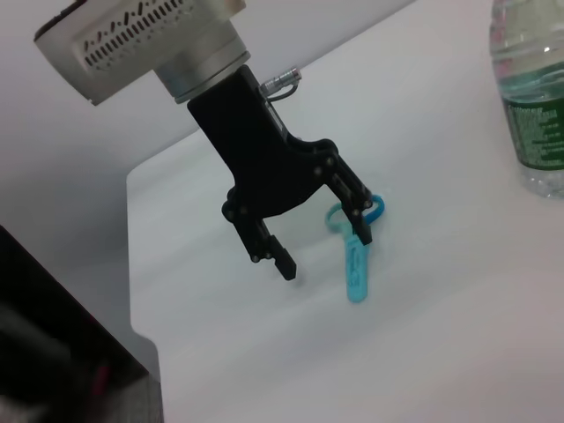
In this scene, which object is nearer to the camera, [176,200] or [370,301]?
[370,301]

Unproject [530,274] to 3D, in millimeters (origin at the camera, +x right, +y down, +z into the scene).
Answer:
(152, 39, 339)

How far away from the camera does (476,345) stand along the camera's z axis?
31.7 cm

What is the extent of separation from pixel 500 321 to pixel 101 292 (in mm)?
740

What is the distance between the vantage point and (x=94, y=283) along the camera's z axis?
900mm

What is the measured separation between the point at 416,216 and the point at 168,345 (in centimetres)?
23.1

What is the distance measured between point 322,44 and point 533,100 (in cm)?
55.6

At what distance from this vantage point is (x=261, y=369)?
0.38m

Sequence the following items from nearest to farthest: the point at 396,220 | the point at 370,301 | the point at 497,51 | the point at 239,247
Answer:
1. the point at 497,51
2. the point at 370,301
3. the point at 396,220
4. the point at 239,247

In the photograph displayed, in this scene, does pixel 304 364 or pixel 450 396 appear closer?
pixel 450 396

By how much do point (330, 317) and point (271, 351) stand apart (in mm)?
49

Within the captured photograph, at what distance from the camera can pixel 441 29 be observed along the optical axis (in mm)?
712

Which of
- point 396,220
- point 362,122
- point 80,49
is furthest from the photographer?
point 362,122

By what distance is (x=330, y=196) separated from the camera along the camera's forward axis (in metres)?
0.52

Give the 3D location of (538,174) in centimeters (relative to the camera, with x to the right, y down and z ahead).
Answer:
(17.1, -2.6, 36.7)

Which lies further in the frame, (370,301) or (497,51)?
(370,301)

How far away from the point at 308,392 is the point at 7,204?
635mm

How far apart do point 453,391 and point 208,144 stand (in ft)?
1.80

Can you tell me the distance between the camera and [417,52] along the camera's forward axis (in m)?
0.69

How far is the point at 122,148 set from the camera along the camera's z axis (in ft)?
2.68

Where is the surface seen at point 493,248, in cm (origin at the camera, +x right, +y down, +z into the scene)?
(14.2, 2.5, 36.9)

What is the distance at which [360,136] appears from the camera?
583 mm

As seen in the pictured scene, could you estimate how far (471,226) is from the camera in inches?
15.61
